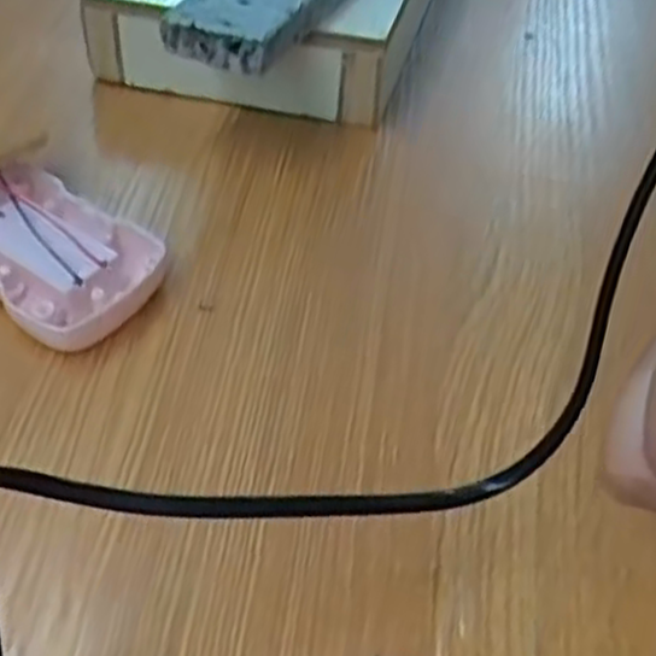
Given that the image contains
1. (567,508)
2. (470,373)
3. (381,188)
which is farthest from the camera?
(381,188)

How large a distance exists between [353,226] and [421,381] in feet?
0.263

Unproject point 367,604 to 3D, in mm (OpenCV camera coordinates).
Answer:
(10, 71, 252)

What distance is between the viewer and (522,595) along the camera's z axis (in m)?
0.260

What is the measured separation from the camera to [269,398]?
0.308 meters

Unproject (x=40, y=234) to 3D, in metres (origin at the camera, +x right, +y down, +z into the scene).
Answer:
(-0.102, -0.033, 0.329)

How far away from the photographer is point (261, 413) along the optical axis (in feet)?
0.998

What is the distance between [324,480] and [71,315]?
103 millimetres

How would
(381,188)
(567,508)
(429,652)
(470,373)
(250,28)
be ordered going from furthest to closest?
(381,188), (250,28), (470,373), (567,508), (429,652)

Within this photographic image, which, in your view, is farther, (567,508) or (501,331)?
(501,331)

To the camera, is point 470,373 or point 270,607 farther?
point 470,373

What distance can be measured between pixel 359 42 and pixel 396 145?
0.050m

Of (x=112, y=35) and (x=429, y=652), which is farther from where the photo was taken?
(x=112, y=35)

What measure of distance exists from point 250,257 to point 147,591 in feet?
0.448

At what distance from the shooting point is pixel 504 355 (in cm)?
31.7

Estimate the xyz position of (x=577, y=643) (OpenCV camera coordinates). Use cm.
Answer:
(6.3, 8.0, 25.1)

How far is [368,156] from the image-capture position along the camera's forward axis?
1.295ft

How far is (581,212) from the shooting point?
37.0cm

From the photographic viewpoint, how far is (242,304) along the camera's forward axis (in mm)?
331

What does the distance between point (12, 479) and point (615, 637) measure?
0.156 meters

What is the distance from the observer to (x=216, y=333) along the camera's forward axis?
32.2 cm

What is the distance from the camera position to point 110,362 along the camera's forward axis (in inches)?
12.28

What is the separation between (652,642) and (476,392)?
0.292 feet
